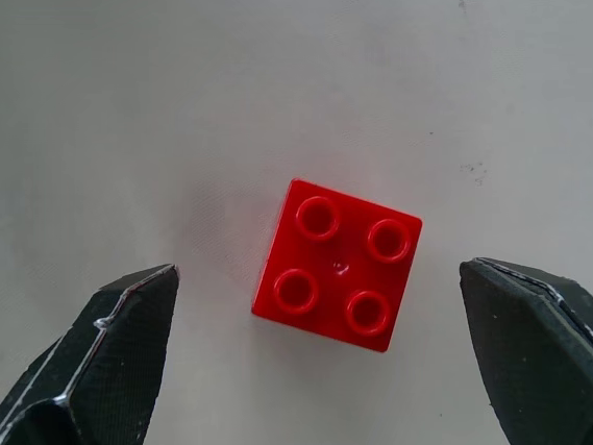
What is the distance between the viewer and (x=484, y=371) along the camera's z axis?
0.292 feet

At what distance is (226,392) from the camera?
111 mm

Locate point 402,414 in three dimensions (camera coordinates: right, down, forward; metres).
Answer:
(0.026, 0.046, 0.098)

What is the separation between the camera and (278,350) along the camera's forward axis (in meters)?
0.111

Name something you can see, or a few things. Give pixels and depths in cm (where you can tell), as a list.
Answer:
- red cube [338, 264]: 9.9 cm
- table [115, 106]

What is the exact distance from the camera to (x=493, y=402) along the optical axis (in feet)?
0.278

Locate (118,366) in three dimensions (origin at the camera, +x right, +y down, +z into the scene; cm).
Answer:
(-2.9, 2.4, 6.6)

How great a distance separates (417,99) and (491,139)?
0.027 m

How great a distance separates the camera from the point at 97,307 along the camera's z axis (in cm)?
7.0

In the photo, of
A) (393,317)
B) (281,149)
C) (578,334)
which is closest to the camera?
(578,334)

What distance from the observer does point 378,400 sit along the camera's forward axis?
10.2 centimetres

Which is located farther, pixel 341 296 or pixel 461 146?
pixel 461 146

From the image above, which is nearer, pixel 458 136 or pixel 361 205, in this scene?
pixel 361 205

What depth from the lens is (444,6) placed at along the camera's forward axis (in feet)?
0.437

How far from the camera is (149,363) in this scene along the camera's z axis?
0.078 meters

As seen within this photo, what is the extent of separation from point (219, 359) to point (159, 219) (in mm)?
42
